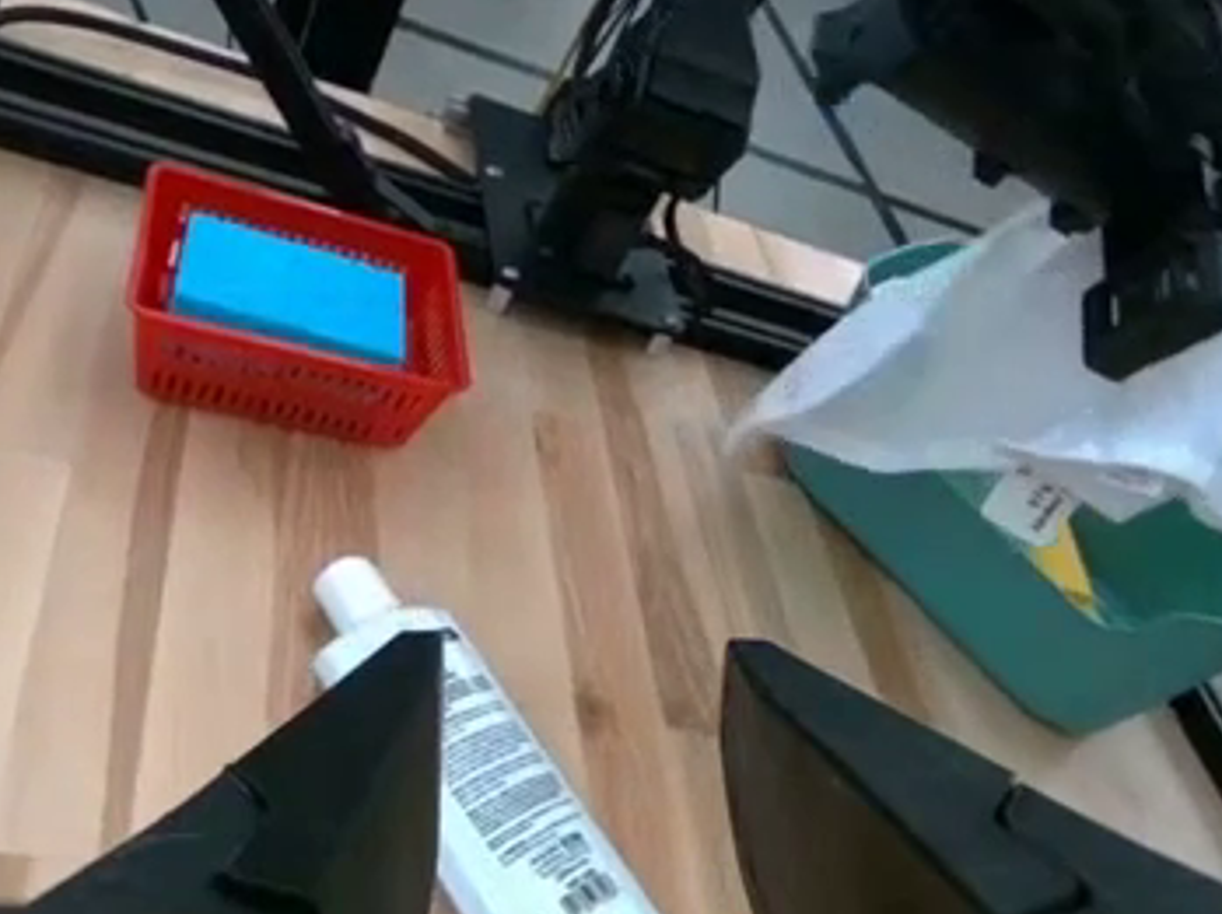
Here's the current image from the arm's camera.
Question: which one closer to camera, the white bottle or the red basket? Format: JSON
Answer: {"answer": "white bottle"}

